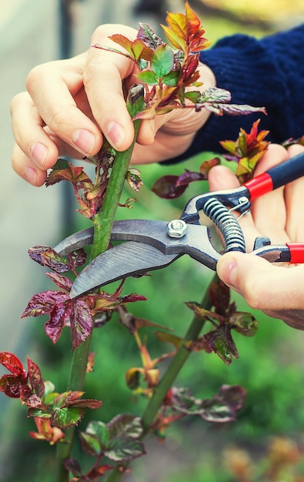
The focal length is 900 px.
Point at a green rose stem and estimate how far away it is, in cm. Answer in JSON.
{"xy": [98, 249], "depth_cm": 47.1}
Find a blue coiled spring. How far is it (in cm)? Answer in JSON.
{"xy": [225, 225], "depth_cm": 51.9}
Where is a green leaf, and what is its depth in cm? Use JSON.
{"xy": [124, 449], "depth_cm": 53.1}
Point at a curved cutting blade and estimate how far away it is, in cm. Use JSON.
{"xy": [120, 266], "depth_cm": 47.7}
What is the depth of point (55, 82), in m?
0.532
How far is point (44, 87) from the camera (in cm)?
53.0
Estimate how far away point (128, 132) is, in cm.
44.6
